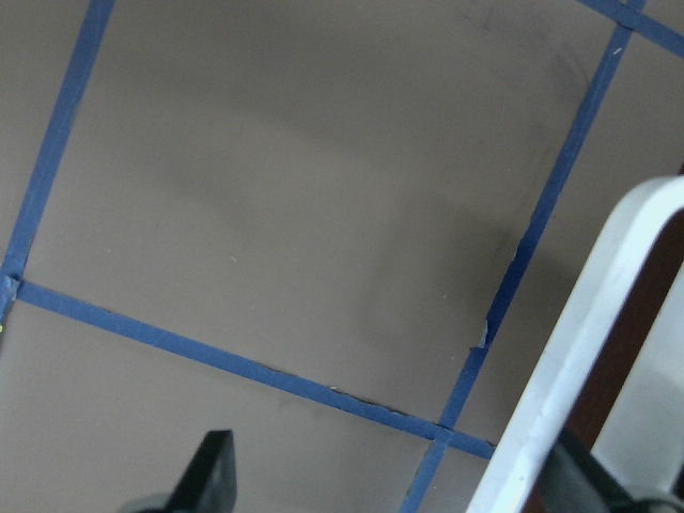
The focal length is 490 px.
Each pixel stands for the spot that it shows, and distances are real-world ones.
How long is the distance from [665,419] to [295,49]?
0.223m

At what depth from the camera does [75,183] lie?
238mm

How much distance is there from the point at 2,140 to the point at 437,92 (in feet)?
0.694

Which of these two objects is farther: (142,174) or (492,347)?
(492,347)

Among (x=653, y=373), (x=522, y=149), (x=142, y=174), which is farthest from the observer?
(x=522, y=149)

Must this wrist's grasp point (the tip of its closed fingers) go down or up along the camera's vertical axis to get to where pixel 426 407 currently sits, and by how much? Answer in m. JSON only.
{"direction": "down", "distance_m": 0.027}

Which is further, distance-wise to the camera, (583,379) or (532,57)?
(532,57)

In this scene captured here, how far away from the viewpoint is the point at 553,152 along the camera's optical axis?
10.38 inches

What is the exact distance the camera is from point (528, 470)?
136 millimetres

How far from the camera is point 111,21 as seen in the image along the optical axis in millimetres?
229

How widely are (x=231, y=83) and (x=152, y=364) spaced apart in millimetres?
148

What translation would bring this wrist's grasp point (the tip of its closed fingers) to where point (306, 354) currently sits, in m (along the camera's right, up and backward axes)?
(-0.033, 0.006, -0.106)

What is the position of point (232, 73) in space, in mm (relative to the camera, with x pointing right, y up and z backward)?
(-56, 87, -238)

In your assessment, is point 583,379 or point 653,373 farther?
point 653,373

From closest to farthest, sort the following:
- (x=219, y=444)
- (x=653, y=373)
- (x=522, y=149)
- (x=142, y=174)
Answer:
(x=219, y=444)
(x=653, y=373)
(x=142, y=174)
(x=522, y=149)

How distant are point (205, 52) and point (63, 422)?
202mm

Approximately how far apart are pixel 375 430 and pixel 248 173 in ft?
0.515

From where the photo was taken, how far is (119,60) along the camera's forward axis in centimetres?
23.2

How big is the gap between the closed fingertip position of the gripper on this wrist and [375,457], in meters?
0.133

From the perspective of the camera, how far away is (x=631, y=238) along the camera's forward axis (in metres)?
0.135

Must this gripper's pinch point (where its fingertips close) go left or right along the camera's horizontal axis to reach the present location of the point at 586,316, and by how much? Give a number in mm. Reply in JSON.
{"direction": "right", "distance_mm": 54}

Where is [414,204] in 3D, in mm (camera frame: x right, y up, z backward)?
(35, 26, -259)

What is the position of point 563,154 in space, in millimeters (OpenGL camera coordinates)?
(116, 53, -264)

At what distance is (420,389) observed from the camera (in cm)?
27.7

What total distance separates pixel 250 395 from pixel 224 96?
0.155m

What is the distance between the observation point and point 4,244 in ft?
0.784

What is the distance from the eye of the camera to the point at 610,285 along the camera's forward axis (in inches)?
5.30
